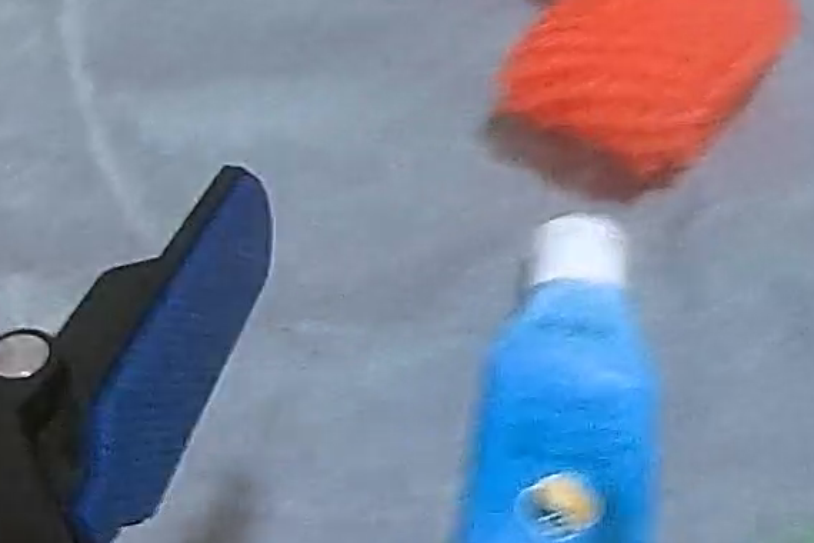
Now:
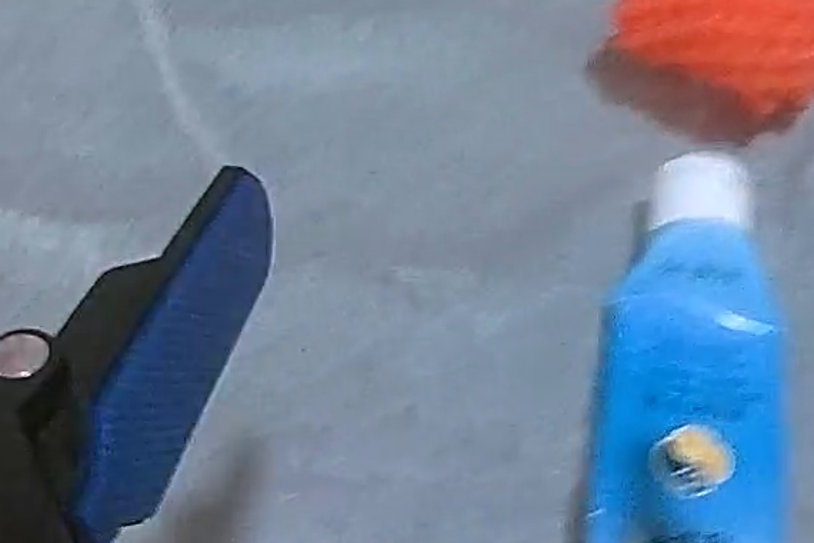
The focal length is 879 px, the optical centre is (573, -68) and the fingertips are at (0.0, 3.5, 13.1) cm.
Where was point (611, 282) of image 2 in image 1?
[493, 337]
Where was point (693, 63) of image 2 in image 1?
[580, 124]
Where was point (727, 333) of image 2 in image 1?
[599, 387]
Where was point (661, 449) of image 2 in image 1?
[532, 495]
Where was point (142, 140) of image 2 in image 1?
[71, 194]
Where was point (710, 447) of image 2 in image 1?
[579, 494]
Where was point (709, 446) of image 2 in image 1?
[577, 492]
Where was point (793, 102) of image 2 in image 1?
[674, 162]
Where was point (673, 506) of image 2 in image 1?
out of view
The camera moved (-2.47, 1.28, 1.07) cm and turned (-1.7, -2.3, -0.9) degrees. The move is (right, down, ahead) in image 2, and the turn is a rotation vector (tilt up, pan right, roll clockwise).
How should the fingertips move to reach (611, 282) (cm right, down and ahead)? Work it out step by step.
Same point in image 1: (493, 337)
Lens distortion: too large to triangulate
Depth by eye: about 22.9 cm
Right of the camera: about 1.1 cm
Down from the camera: about 9.7 cm
From the fingertips = (right, down, depth) - fingertips = (1.1, 9.7, 22.9) - (0.0, 3.5, 13.1) = (1.1, 6.2, 9.8) cm
Would closing now pinch that exact spot? no
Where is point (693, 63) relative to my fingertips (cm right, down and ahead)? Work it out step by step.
Same point in image 1: (580, 124)
Lens distortion: small
With the camera's turn undone = (580, 124) rotated by (1.7, 2.3, 0.9) degrees = (612, 97)
Parallax in x = 612 - 693 = -81 px
Pixels from centre = 612 - 573 = 39 px
Depth = (focal length * move right - pixels from centre * move ahead) / parallax = (879 * (-2.47) - 39 * 1.07) / (-81) = (-2171.13 - 41.73) / (-81) = -2212.86 / (-81) = 27.3 cm
Right of the camera = (x - centre x) * depth / focal length = (693 - 573) * 27.3 / 879 = 3.7 cm
Down from the camera = (y - centre y) * depth / focal length = (63 - (-68)) * 27.3 / 879 = 4.1 cm
From the fingertips = (right, down, depth) - fingertips = (3.7, 4.1, 27.3) - (0.0, 3.5, 13.1) = (3.7, 0.6, 14.2) cm
Would closing now pinch that exact spot? no
